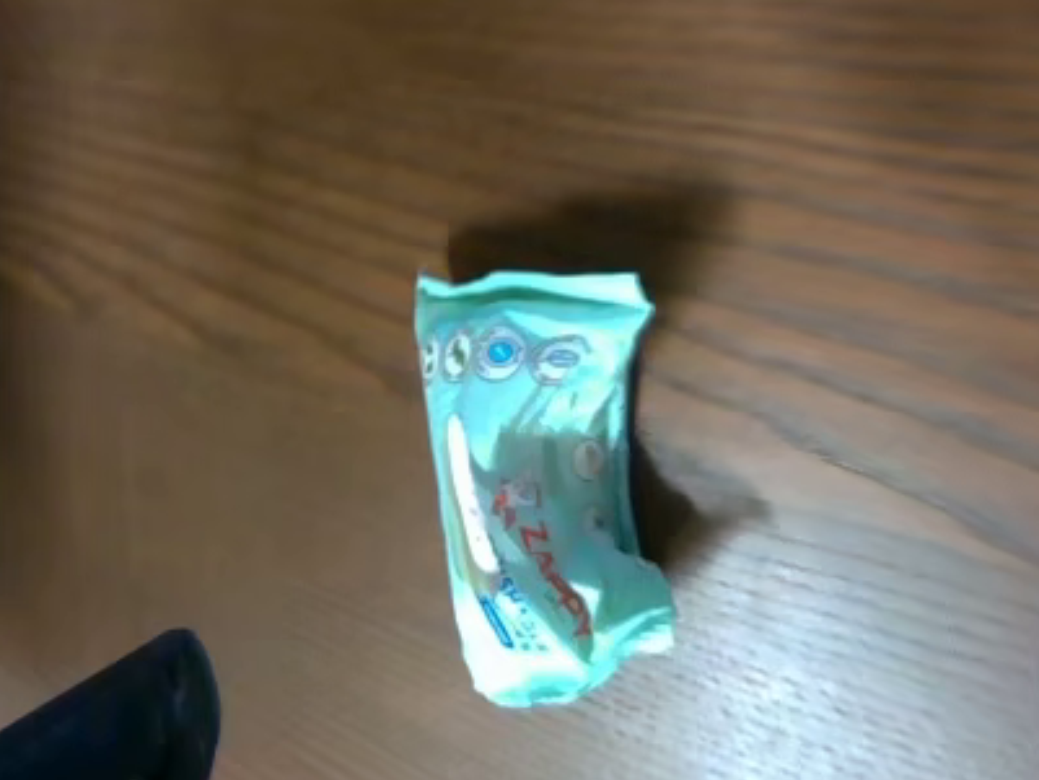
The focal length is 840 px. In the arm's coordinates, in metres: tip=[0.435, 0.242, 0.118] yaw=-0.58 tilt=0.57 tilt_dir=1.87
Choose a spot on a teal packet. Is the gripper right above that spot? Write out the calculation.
Teal packet: at (566, 610)
Spot straight below the gripper: (834, 484)
Error right in the picture ≈ -0.054 m
Error up in the picture ≈ -0.028 m
Picture right, in the arm's axes = (cos(yaw), sin(yaw)) = (cos(-0.58), sin(-0.58)) = (0.836, -0.548)
Picture up, in the arm's axes = (-sin(yaw), cos(yaw)) = (0.548, 0.836)
Move = error right * picture right + error up * picture up = -0.054 * (0.836, -0.548) + (-0.028) * (0.548, 0.836) = (-0.060, 0.006) m
Goal = tip + move = (0.435, 0.242) + (-0.060, 0.006) = (0.375, 0.248) m
Distance to move = sqrt((-0.060)^2 + 0.006^2) = 0.060 m
Lined up (within 0.02 m)? 0.060 >= 0.02, so no
